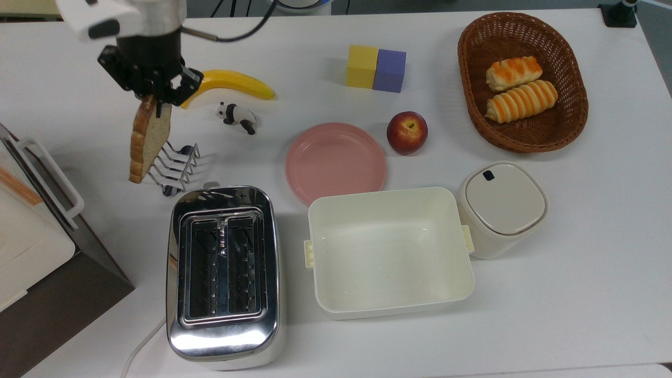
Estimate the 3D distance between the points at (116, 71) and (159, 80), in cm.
6.3
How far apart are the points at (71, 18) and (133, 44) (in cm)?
7.2
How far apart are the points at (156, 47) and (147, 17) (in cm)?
5.0
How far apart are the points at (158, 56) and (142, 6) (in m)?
0.078
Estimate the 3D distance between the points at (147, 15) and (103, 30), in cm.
4.7
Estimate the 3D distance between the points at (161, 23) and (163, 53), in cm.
5.2
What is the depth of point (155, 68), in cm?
59.4
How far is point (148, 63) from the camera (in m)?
0.557
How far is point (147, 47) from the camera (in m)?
0.536
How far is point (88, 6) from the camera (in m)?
0.476
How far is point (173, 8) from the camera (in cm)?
50.5
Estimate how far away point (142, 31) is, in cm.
50.8
